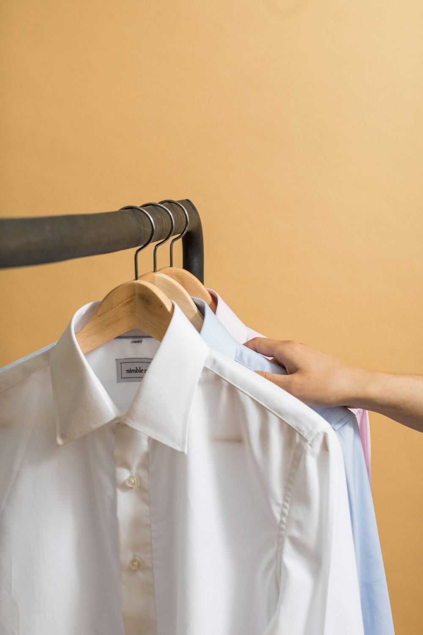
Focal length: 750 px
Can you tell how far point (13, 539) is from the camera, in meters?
The distance from the camera to point (13, 539) is 0.862 meters.
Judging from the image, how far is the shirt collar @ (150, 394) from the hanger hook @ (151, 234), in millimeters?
The distance from the shirt collar @ (150, 394) to the hanger hook @ (151, 234) is 177 millimeters.
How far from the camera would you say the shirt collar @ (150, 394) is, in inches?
The shirt collar @ (150, 394) appears at a camera distance of 32.6 inches.
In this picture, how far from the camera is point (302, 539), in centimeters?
The depth of point (302, 539) is 81.7 centimeters.
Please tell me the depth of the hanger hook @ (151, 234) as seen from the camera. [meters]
The hanger hook @ (151, 234) is at a depth of 0.819 meters.
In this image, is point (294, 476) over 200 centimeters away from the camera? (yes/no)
no
